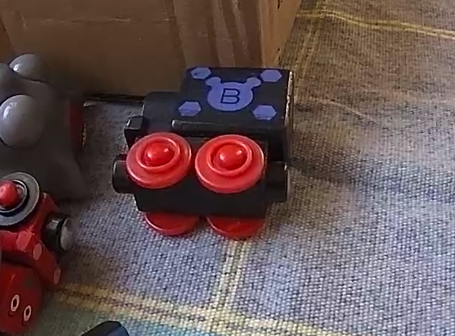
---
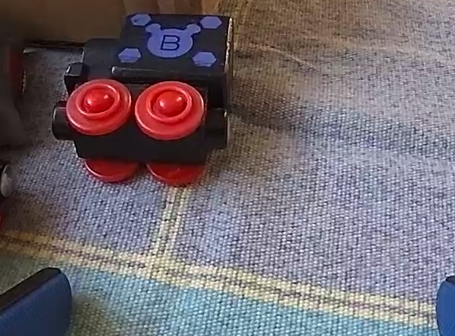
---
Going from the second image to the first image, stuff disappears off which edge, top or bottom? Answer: bottom
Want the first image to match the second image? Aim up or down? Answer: down
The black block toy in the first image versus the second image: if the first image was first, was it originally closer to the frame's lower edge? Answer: yes
